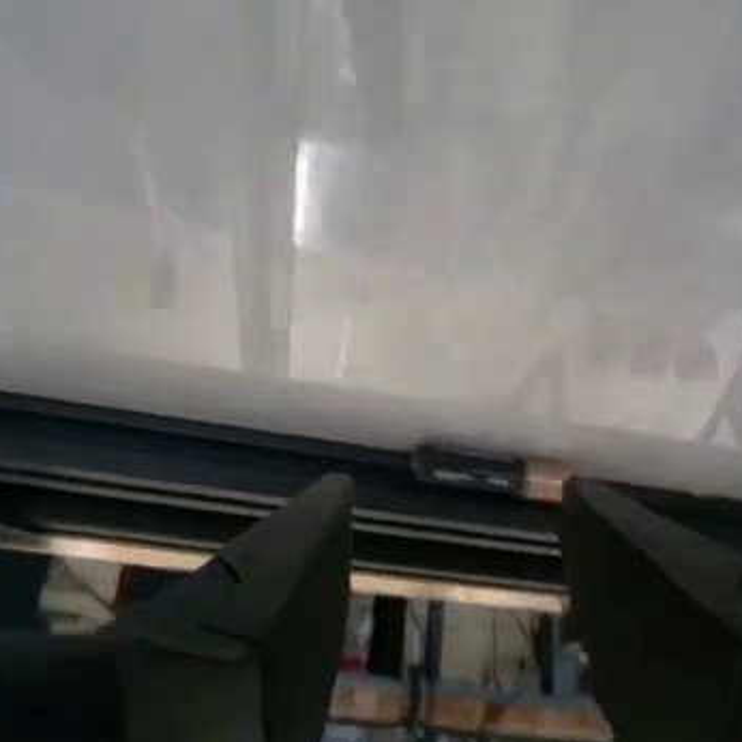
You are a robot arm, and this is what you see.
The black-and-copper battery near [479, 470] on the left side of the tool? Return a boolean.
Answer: false
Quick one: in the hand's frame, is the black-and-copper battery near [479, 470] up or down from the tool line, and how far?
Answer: down: 2.7cm
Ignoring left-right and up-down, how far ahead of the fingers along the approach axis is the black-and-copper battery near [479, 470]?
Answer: around 7.0cm
